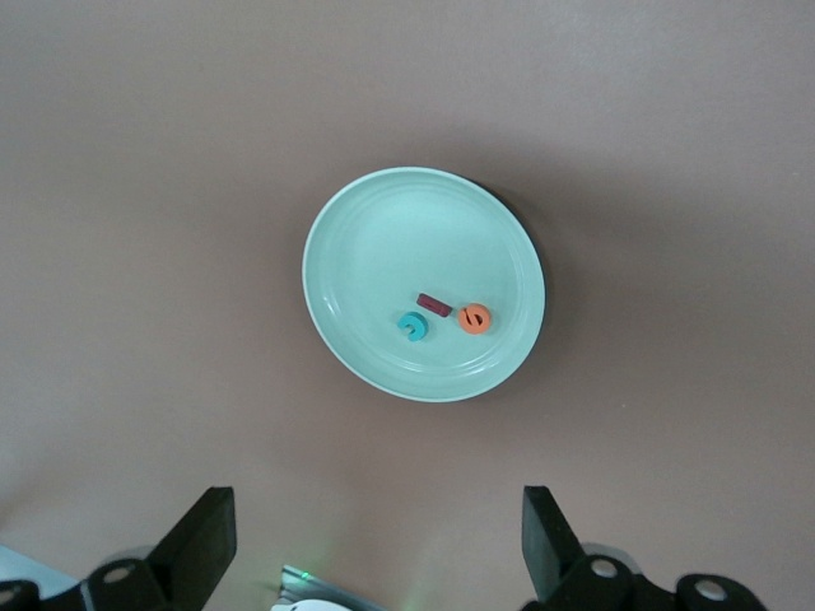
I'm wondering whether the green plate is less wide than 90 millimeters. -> No.
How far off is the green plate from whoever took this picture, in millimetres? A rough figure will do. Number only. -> 413
